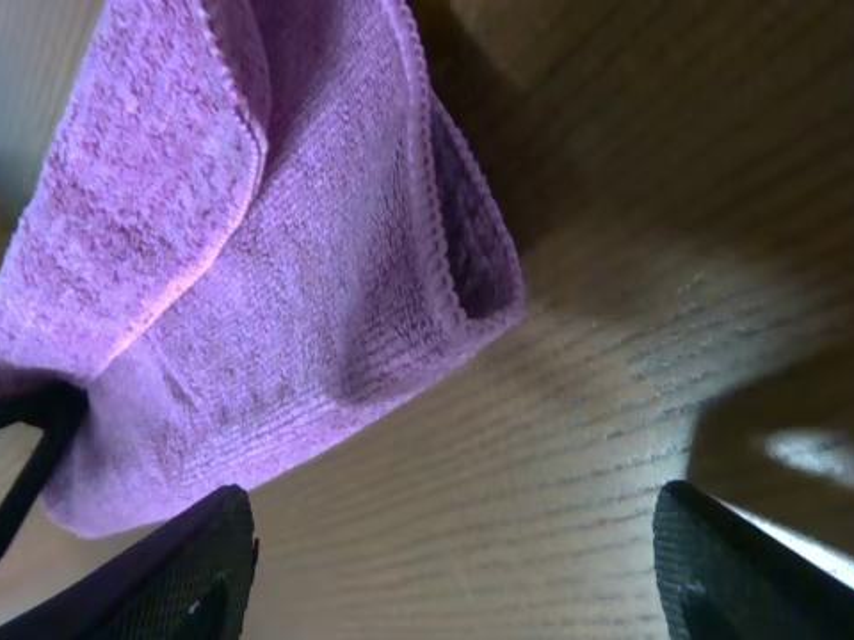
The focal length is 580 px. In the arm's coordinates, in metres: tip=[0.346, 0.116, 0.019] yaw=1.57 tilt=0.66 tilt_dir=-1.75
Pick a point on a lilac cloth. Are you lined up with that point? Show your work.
Lilac cloth: at (258, 276)
Where the gripper would land if lowered vertically: (539, 448)
Gap right in the image: about -0.083 m
Gap up in the image: about 0.024 m
Image right, in the arm's axes = (cos(yaw), sin(yaw)) = (cos(1.57), sin(1.57)) = (0.001, 1.000)
Image up, in the arm's axes = (-sin(yaw), cos(yaw)) = (-1.000, 0.001)
Move = gap right * image right + gap up * image up = -0.083 * (0.001, 1.000) + 0.024 * (-1.000, 0.001) = (-0.024, -0.083) m
Goal = tip + move = (0.346, 0.116) + (-0.024, -0.083) = (0.322, 0.033) m
Length of the move = sqrt((-0.024)^2 + (-0.083)^2) = 0.086 m
Lined up (within 0.02 m)? 0.086 >= 0.02, so no
